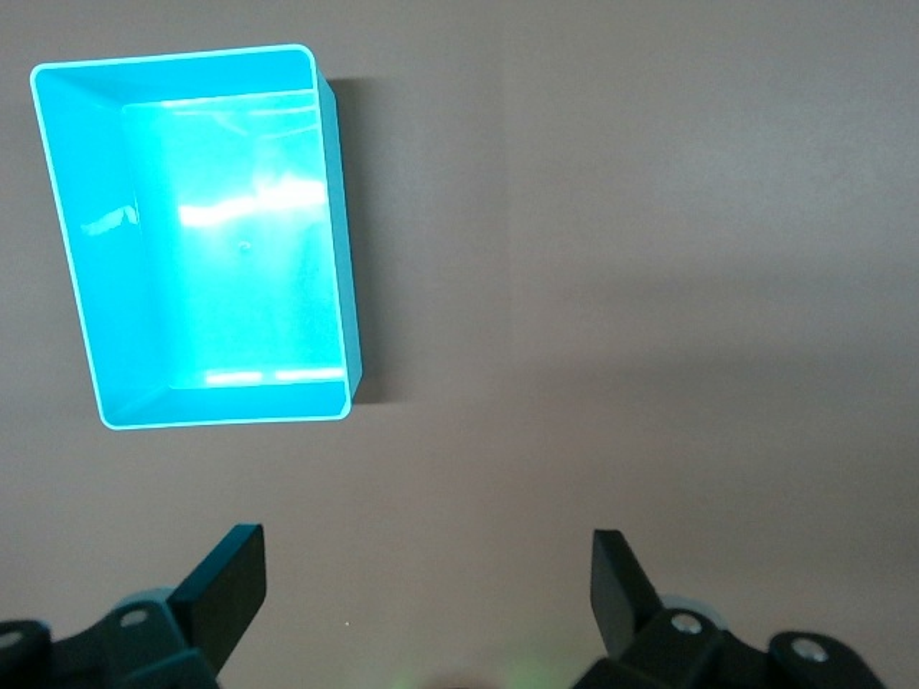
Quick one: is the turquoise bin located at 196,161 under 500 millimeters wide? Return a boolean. True
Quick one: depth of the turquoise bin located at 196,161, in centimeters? 56.6
